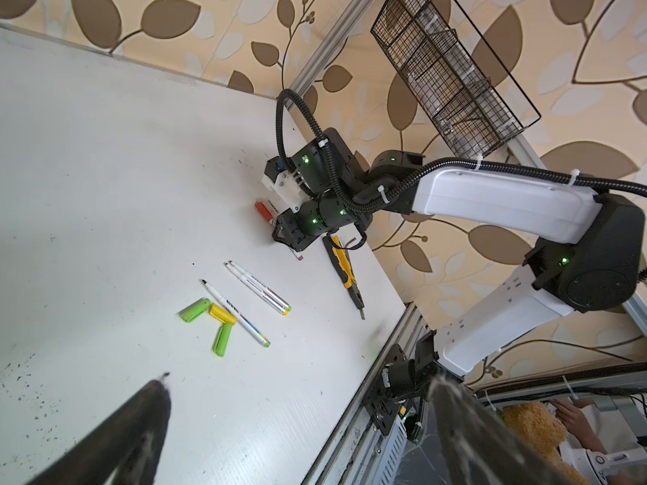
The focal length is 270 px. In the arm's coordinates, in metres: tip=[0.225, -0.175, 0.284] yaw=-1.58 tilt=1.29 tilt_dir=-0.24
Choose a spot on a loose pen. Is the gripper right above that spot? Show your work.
Loose pen: at (237, 313)
Where the gripper would land: (113, 467)
Gap right in the picture ~ 0.092 m
Gap up in the picture ~ 0.172 m
Picture right, in the arm's axes = (cos(yaw), sin(yaw)) = (cos(-1.58), sin(-1.58)) = (-0.009, -1.000)
Picture up, in the arm's axes = (-sin(yaw), cos(yaw)) = (1.000, -0.009)
Move = gap right * picture right + gap up * picture up = 0.092 * (-0.009, -1.000) + 0.172 * (1.000, -0.009) = (0.171, -0.094) m
New position = tip + move = (0.225, -0.175) + (0.171, -0.094) = (0.396, -0.269) m
Distance to move = sqrt(0.171**2 + (-0.094)**2) = 0.195 m
Lined up (within 0.02 m)? 0.195 >= 0.02, so no
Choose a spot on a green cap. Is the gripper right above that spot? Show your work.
Green cap: at (194, 310)
Where the gripper would land: (113, 467)
Gap right in the picture ~ 0.031 m
Gap up in the picture ~ 0.155 m
Picture right, in the arm's axes = (cos(yaw), sin(yaw)) = (cos(-1.58), sin(-1.58)) = (-0.009, -1.000)
Picture up, in the arm's axes = (-sin(yaw), cos(yaw)) = (1.000, -0.009)
Move = gap right * picture right + gap up * picture up = 0.031 * (-0.009, -1.000) + 0.155 * (1.000, -0.009) = (0.155, -0.032) m
New position = tip + move = (0.225, -0.175) + (0.155, -0.032) = (0.380, -0.207) m
Distance to move = sqrt(0.155**2 + (-0.032)**2) = 0.158 m
Lined up (within 0.02 m)? 0.158 >= 0.02, so no
